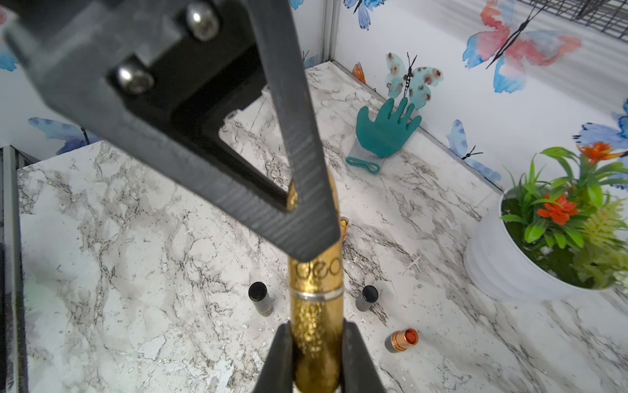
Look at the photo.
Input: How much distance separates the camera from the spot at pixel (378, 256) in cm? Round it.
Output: 37 centimeters
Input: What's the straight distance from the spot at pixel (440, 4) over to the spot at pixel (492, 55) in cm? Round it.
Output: 13 centimeters
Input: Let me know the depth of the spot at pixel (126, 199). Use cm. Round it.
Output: 40 centimeters
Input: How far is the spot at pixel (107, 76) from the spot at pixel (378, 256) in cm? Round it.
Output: 37 centimeters
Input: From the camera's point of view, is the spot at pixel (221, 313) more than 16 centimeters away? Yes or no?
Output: yes
